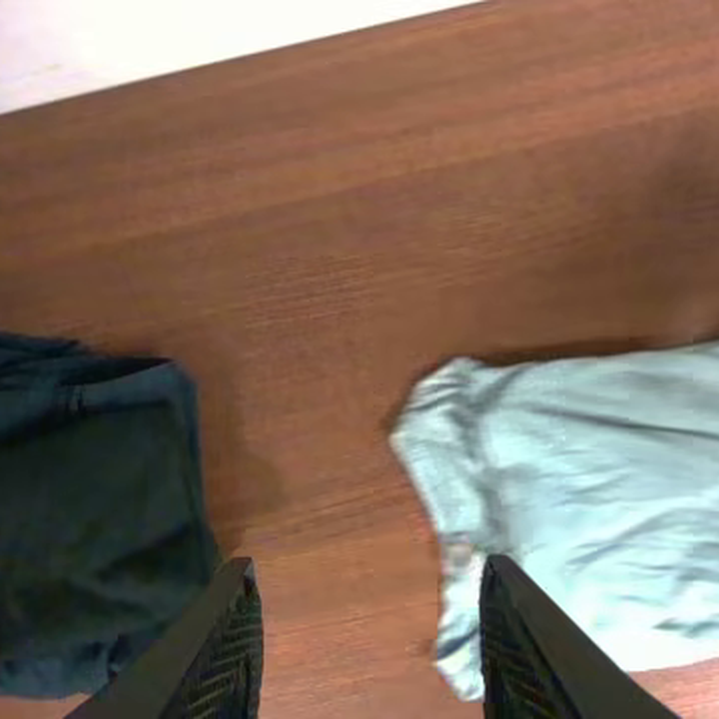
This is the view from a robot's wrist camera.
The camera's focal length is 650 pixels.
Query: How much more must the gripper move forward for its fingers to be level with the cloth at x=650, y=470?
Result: Around 32.4 cm forward.
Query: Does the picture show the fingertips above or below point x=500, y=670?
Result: In the picture, the fingertips are above point x=500, y=670.
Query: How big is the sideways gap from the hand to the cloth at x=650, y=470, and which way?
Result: Just about 20.3 cm right.
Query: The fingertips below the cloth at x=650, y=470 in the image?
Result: Yes.
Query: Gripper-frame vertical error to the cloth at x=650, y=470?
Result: You'd move 21.2 cm down.
